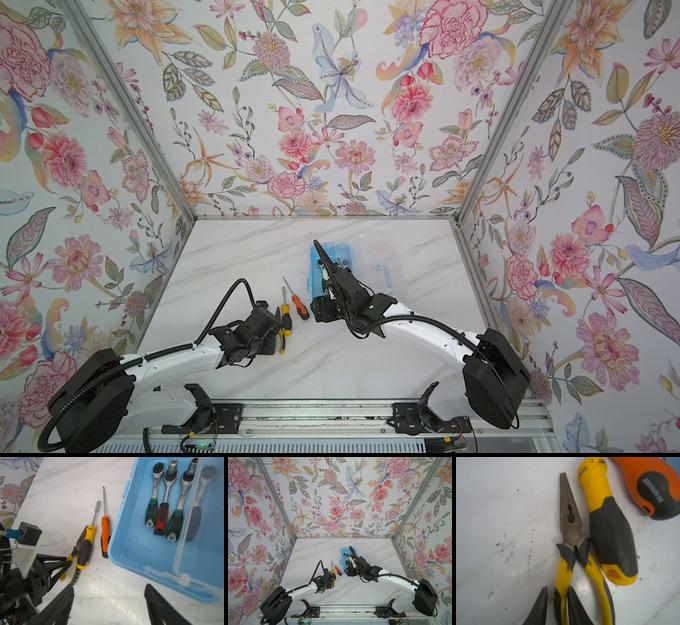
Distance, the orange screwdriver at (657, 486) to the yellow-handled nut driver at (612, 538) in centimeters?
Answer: 6 centimeters
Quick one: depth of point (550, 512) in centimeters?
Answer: 10 centimeters
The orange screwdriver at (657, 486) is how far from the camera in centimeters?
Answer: 9 centimeters
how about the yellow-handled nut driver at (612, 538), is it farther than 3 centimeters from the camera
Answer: Yes
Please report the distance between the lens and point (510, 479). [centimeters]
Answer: 9 centimeters
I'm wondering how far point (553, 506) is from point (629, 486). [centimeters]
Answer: 8 centimeters
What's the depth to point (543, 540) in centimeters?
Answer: 10 centimeters
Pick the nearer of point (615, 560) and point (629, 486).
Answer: Point (615, 560)
